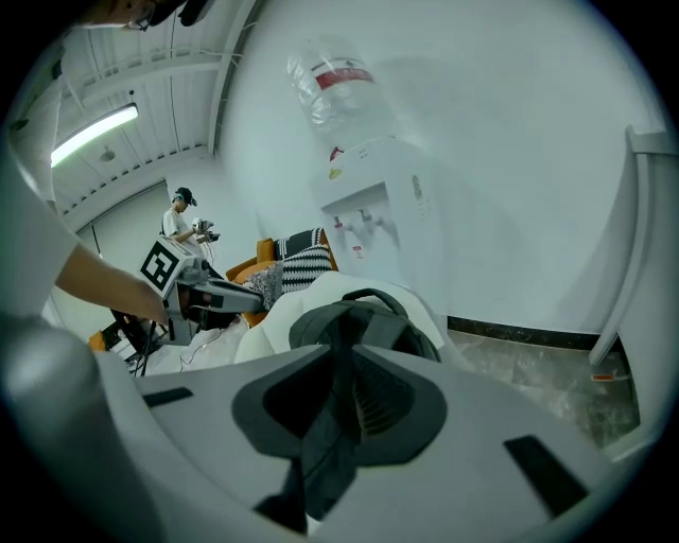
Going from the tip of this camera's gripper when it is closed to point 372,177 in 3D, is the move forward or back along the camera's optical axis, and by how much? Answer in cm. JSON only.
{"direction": "forward", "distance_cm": 22.4}

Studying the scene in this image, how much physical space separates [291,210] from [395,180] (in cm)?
111.8

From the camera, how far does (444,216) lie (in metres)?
0.527

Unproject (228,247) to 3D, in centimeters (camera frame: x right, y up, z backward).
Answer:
(-200.1, 32.4, -247.2)

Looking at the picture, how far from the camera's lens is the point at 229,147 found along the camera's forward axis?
170.9 centimetres

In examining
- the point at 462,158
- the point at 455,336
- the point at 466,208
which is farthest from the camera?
the point at 455,336

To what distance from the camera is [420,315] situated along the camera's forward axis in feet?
0.925

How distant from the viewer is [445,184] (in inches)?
18.44

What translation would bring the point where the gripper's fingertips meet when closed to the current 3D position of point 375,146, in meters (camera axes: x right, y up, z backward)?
(0.079, 0.307, -0.183)

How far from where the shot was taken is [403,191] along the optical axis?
35.0 cm

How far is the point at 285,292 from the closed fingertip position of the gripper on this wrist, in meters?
0.732

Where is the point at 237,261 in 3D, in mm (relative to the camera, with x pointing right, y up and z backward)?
(-1874, 80, -2563)

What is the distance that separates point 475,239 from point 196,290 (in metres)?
0.768

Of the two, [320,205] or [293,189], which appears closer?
[320,205]

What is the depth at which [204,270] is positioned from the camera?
0.734 feet

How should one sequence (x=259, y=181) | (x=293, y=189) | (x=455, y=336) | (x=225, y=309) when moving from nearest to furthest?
(x=225, y=309) → (x=455, y=336) → (x=293, y=189) → (x=259, y=181)

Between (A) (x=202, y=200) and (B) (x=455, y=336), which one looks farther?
(A) (x=202, y=200)

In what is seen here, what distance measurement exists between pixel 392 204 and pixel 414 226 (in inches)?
4.05

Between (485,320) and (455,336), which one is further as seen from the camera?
(455,336)

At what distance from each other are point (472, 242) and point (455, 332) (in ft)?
1.604

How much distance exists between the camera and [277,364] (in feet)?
0.245

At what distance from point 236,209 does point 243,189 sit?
0.855 meters

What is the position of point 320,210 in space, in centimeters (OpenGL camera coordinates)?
(-6.8, 18.4, -50.9)

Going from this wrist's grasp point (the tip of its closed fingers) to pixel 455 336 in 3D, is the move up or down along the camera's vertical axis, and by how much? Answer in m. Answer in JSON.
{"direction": "down", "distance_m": 0.309}

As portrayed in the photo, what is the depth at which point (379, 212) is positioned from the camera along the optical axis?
0.381 m

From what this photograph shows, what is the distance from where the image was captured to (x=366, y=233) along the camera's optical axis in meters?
0.453

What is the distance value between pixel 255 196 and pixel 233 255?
138.6 cm
